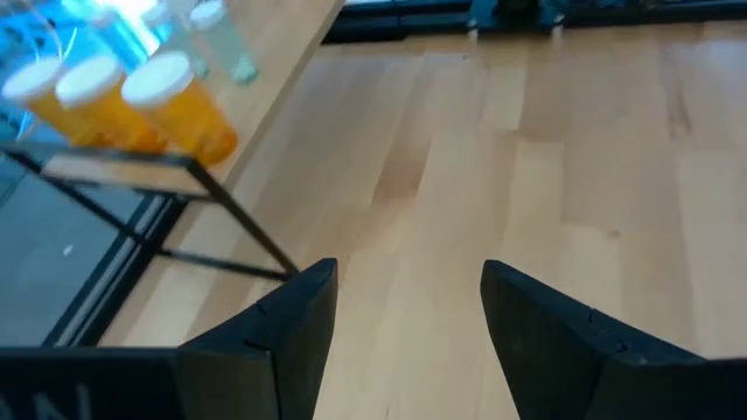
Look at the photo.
Turned a quarter turn counterclockwise, would the white bottle at <211, 22> sit above the round white cap at <32, 81> in the picture?
yes
Would shifting the round white cap at <32, 81> to the right, in the camera's view, reduce its clearance from the white bottle at <211, 22>?
yes
